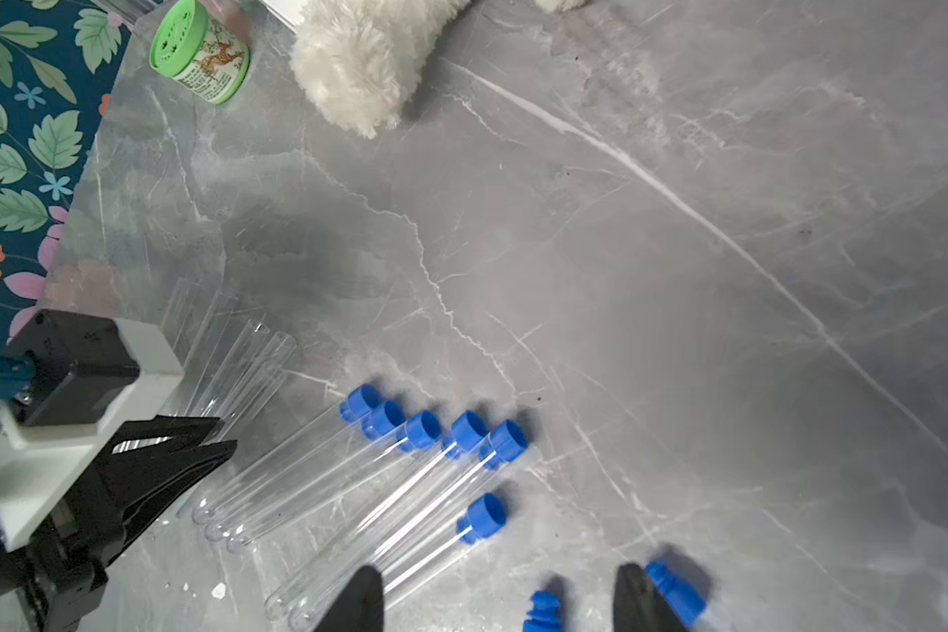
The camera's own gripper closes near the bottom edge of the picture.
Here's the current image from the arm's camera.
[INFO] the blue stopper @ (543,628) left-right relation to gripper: Right
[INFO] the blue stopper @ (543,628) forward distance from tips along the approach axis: 0.048 m
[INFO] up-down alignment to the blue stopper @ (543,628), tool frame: Down by 0.088 m
